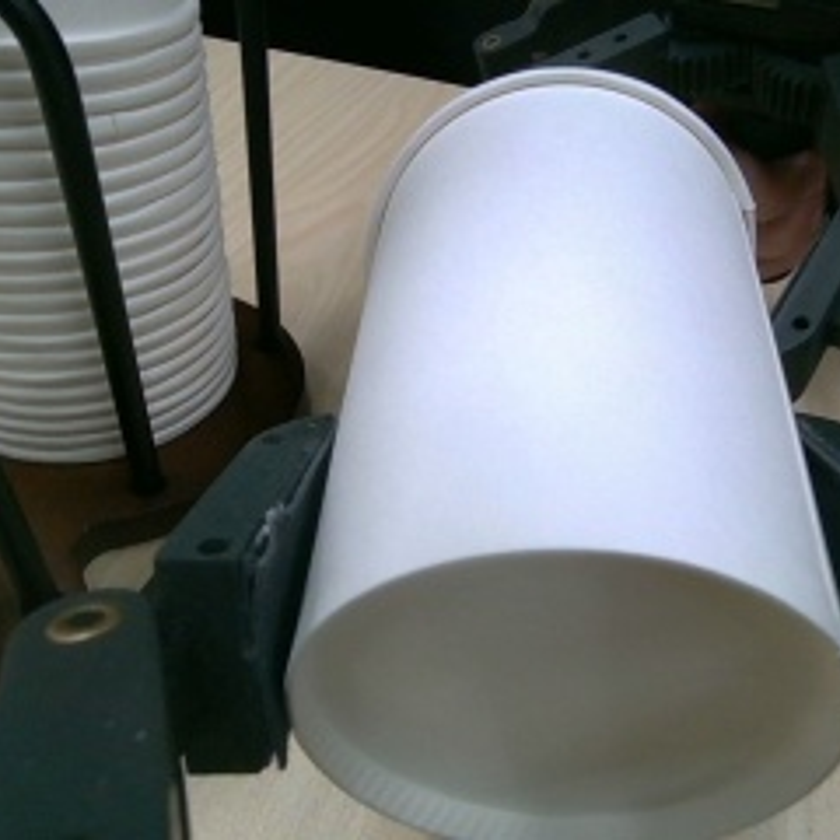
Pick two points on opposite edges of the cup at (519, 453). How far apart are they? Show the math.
Physical size ~ 4.8 cm
Opposite edges: (334, 453), (803, 453)
Size in the image = 803 - 334 = 469 px
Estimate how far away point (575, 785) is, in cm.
8.1
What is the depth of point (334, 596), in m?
0.065
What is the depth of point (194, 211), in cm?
17.7
